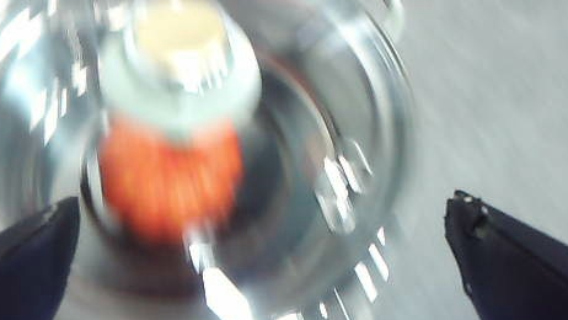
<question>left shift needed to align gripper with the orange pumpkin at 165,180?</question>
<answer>Yes.</answer>
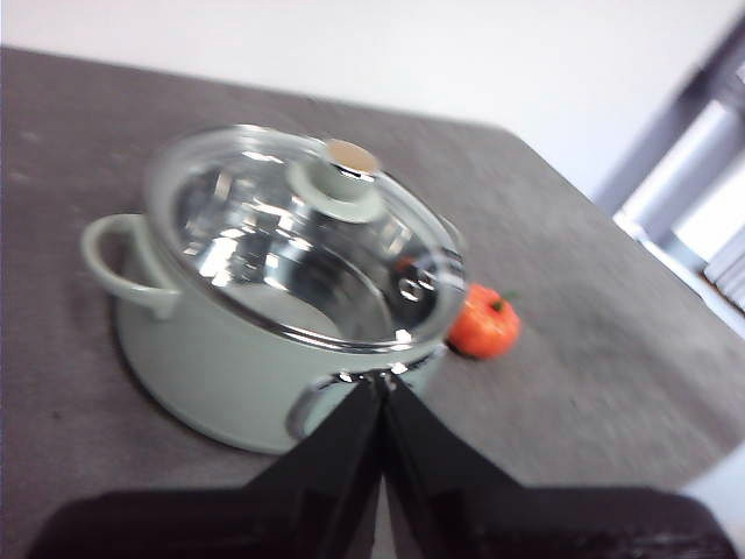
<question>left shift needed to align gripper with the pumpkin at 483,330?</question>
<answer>No.</answer>
